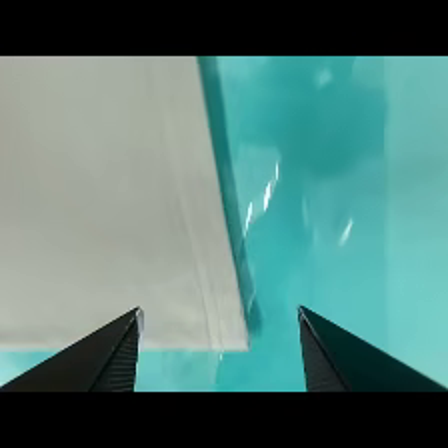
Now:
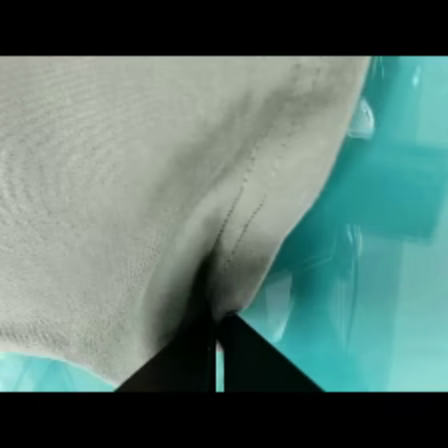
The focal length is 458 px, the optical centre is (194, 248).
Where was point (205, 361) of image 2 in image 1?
on the gripper
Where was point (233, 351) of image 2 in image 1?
on the gripper
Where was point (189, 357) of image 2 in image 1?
on the gripper
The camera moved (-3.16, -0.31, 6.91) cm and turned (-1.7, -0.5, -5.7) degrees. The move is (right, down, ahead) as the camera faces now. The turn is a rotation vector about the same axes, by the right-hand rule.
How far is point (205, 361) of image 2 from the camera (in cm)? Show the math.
In image 1: it moves with the camera, so can't triangulate
Estimated depth ~ 12.1 cm
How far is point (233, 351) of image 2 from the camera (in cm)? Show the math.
In image 1: it moves with the camera, so can't triangulate
Estimated depth ~ 13.3 cm
